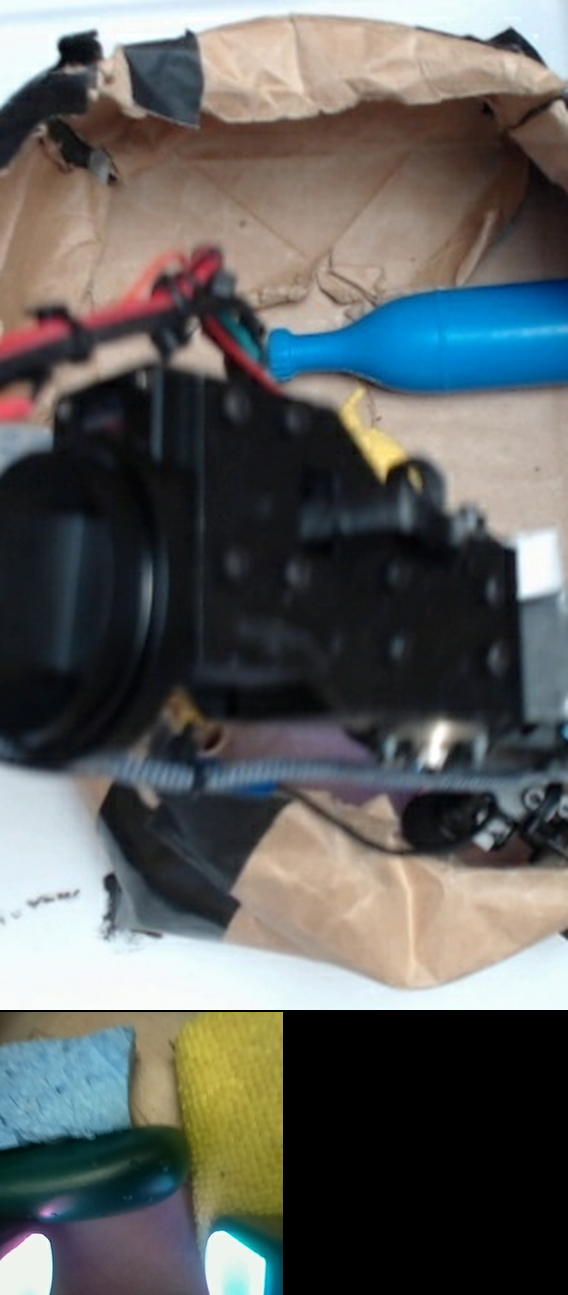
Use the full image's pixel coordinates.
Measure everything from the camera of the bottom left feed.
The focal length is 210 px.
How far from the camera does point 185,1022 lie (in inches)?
2.97

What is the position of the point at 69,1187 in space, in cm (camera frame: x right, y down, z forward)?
(-2.1, 1.0, 6.0)

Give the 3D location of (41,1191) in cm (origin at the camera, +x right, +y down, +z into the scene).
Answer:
(-2.9, 1.1, 5.9)

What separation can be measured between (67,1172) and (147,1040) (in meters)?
0.053

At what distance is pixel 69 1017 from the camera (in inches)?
2.77

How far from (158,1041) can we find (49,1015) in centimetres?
3.9

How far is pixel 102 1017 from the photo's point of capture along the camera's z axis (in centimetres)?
7.2

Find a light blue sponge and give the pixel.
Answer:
[26, 1100]

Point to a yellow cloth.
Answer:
[256,1113]

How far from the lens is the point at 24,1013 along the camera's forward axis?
68mm

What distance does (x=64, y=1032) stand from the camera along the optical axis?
7.0 centimetres

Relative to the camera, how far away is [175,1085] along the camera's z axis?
0.077 meters

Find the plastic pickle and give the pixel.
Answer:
[63,1181]

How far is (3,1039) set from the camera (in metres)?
0.067

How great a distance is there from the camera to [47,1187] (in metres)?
0.059
